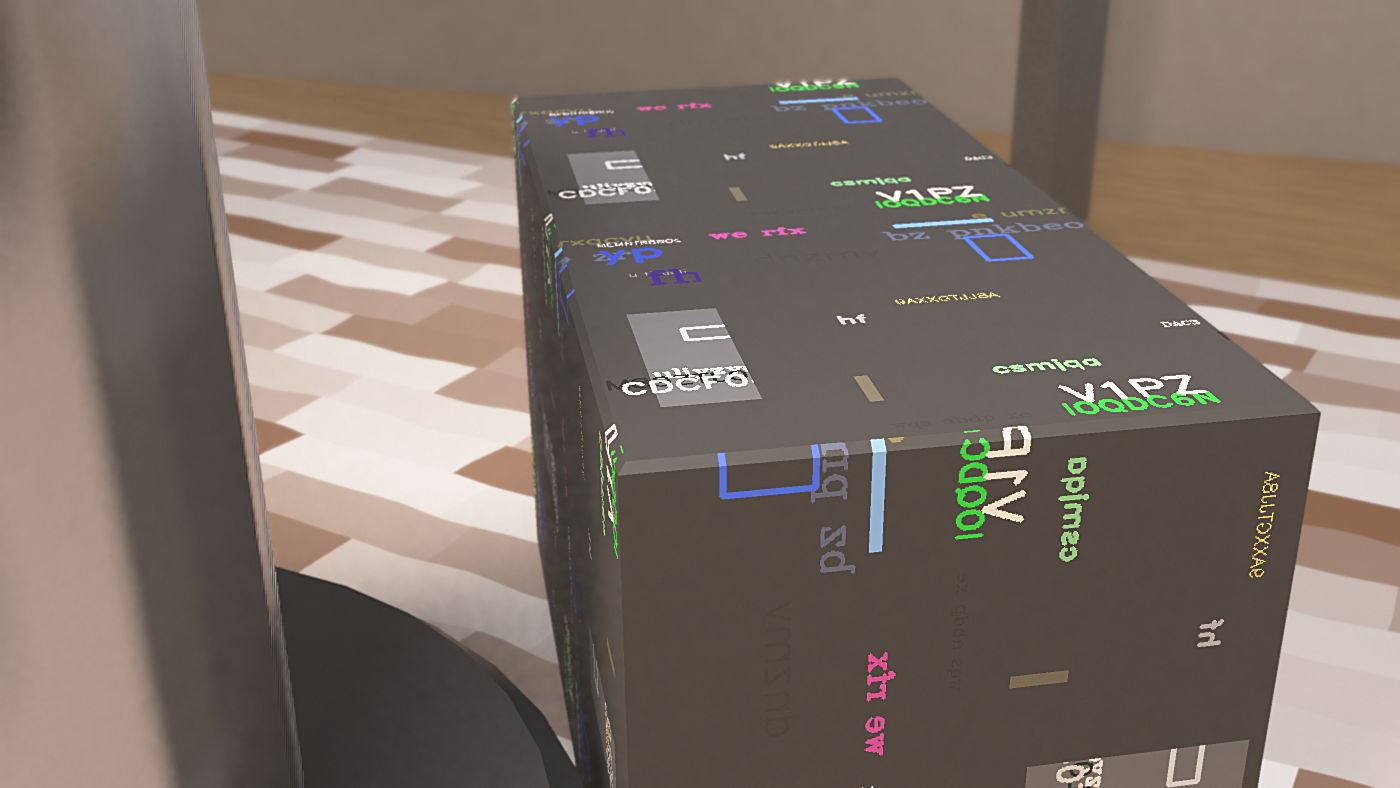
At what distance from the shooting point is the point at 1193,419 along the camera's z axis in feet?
0.444

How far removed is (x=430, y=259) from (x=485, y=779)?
261mm

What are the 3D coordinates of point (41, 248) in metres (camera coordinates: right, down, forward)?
(-0.041, -0.009, 0.100)

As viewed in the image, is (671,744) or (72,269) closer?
(72,269)

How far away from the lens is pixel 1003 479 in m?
0.134

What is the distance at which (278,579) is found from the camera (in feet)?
0.635

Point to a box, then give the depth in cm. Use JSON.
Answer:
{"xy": [883, 460], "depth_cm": 13.1}

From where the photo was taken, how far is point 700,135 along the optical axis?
21.8cm

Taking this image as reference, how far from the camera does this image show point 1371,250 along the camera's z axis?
7.761 ft

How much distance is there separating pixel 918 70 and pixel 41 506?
9.798ft

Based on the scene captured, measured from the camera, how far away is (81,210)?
10.2 cm

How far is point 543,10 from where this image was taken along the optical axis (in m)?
3.193

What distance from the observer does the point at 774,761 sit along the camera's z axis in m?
0.142

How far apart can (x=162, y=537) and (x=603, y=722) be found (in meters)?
0.060

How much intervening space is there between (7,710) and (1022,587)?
8.2 centimetres

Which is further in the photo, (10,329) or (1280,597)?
(1280,597)

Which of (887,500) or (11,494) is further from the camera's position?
(887,500)

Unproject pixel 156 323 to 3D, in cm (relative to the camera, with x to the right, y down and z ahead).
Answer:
(-3.9, -0.5, 11.2)
